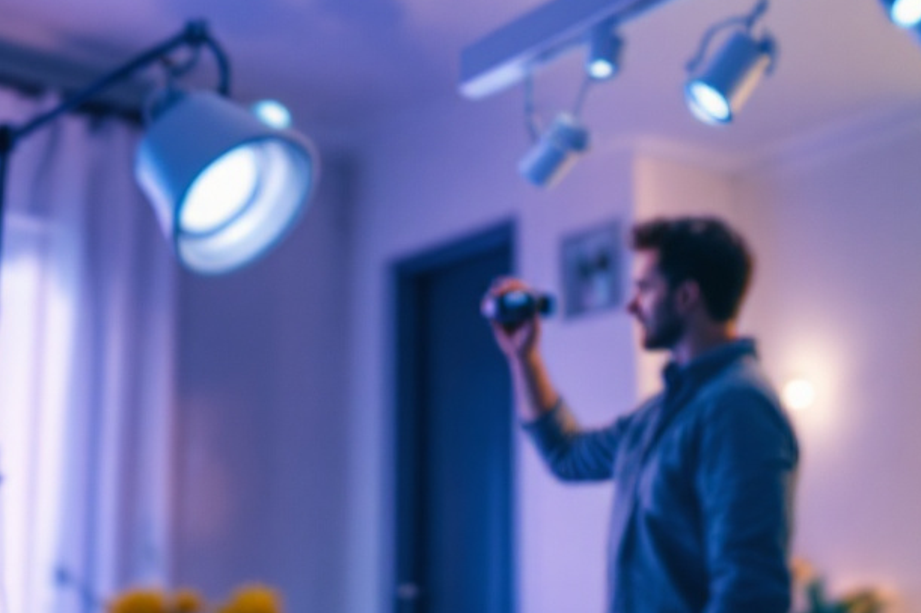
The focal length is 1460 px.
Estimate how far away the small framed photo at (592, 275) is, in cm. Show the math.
Endpoints: (592, 226), (592, 314)
Actual size ≈ 28.4 cm
Size in the image = 314 − 226 = 88 px
Distance = focal length × actual size / size in the image = 1460 × 28.4 / 88 = 471.2 cm
